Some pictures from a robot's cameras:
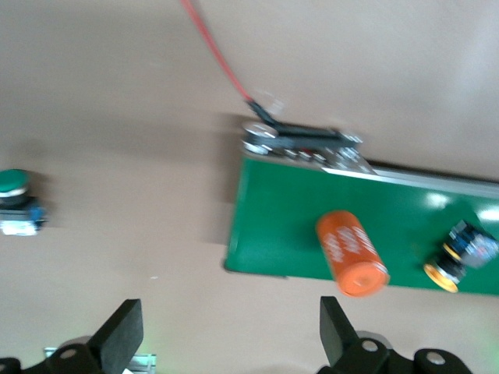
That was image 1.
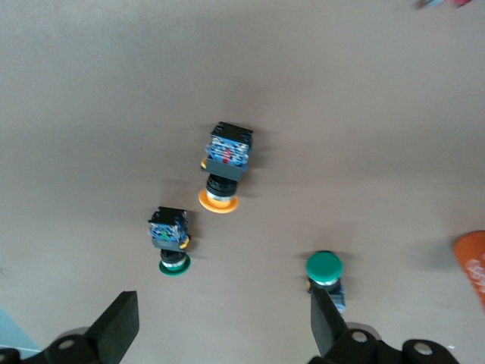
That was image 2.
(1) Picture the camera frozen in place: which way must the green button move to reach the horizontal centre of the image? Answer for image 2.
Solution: left
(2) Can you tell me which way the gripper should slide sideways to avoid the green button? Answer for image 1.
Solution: right
